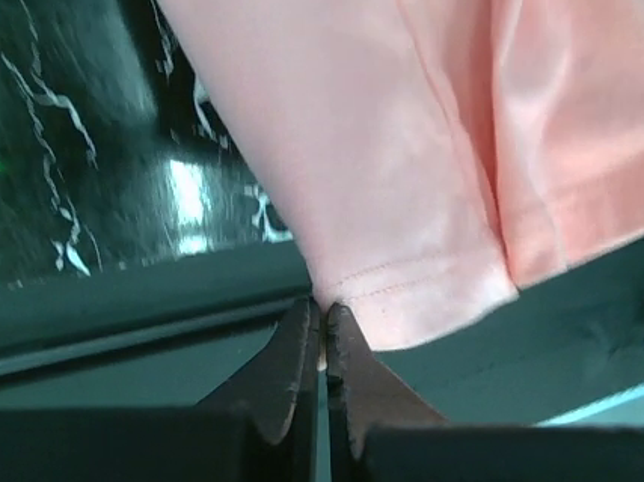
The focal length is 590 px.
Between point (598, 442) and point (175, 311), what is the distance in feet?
0.79

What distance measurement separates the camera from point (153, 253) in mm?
242

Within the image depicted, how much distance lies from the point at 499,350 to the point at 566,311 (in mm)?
51

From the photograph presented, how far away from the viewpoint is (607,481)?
0.101 ft

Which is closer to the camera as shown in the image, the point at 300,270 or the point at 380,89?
the point at 380,89

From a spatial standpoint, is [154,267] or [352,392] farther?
[154,267]

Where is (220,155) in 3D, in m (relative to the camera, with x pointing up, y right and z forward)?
(0.034, -0.041, 0.239)

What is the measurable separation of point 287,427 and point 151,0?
0.18 meters

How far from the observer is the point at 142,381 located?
0.26 meters

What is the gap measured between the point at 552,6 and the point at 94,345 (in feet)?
0.74

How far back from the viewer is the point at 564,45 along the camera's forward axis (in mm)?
214

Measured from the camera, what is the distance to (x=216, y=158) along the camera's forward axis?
0.24m

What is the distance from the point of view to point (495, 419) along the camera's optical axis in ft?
1.19

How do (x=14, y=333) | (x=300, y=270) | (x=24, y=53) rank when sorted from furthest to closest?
(x=300, y=270) > (x=14, y=333) > (x=24, y=53)

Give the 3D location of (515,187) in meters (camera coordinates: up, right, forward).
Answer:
(0.019, 0.068, 0.205)

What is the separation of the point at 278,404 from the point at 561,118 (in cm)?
17.1

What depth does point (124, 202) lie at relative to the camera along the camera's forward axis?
0.23 meters

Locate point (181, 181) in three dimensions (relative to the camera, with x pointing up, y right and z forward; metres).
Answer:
(0.024, -0.056, 0.236)

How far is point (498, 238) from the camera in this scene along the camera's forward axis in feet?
0.67

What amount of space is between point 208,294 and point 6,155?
0.10 meters

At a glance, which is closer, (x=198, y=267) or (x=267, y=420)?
(x=267, y=420)

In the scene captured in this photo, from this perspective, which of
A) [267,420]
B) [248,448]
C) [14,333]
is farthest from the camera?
[14,333]

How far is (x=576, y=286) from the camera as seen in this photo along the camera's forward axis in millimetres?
352
